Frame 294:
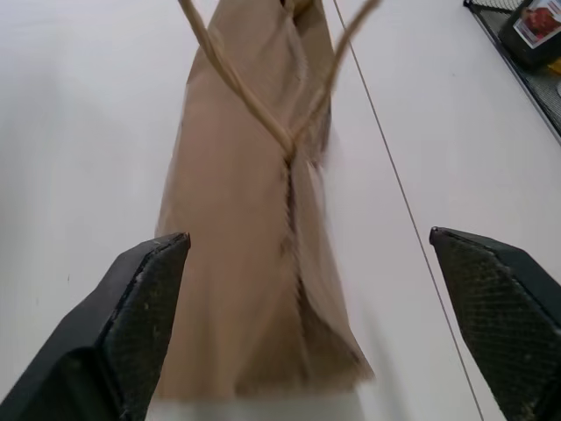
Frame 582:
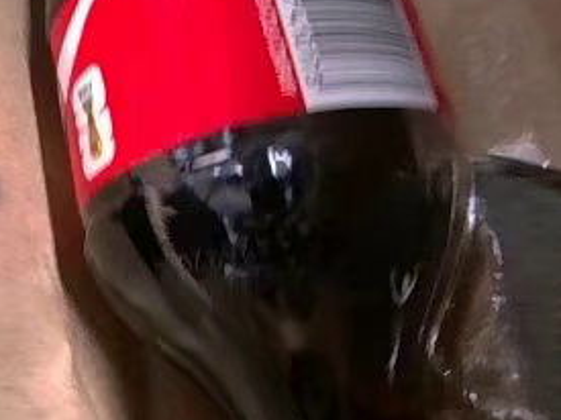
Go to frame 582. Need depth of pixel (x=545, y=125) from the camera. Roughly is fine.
146 millimeters

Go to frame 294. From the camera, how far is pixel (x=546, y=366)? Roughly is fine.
60 millimeters

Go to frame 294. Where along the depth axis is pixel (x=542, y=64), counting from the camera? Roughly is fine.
390 millimeters

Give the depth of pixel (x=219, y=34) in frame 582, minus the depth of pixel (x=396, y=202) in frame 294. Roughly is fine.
-149 millimeters

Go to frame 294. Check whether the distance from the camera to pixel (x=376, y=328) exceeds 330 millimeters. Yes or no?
no

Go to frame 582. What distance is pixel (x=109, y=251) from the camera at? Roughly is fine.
109 millimeters

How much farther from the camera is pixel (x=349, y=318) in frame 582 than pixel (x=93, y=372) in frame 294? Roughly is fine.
47 millimeters

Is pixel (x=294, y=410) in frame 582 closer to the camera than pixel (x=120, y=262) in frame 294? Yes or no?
no

